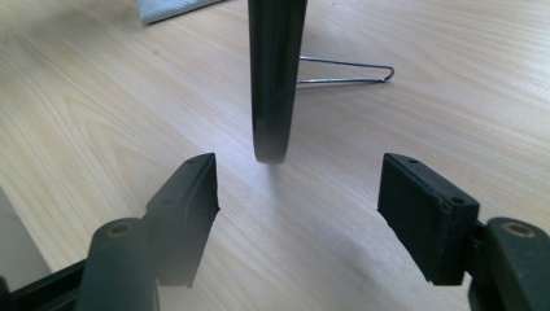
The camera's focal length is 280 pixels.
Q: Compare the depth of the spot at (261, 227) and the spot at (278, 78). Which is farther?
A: the spot at (261, 227)
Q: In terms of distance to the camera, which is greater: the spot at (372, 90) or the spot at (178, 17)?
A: the spot at (178, 17)
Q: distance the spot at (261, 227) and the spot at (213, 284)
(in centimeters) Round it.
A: roughly 4 cm
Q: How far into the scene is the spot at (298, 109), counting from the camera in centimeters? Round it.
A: roughly 19 cm
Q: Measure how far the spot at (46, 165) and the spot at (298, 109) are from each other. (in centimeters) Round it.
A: roughly 18 cm
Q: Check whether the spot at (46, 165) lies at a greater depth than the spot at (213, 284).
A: yes
